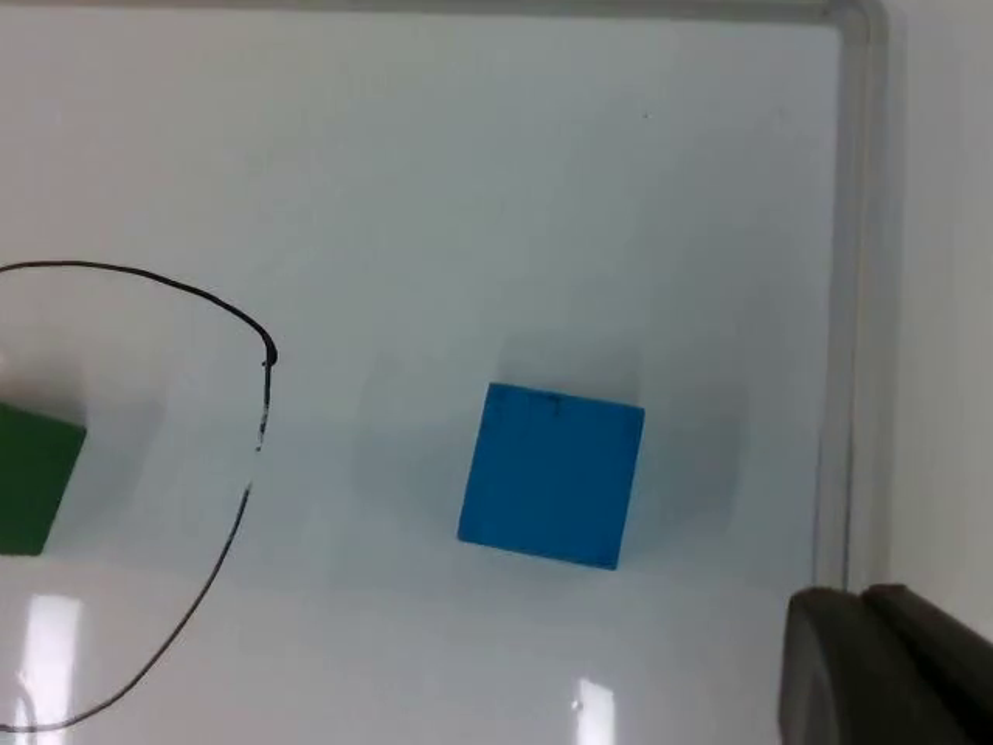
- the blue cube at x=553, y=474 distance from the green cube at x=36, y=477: 19.0 cm
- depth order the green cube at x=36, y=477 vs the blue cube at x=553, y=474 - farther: The green cube
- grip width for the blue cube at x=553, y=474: 4.9 cm
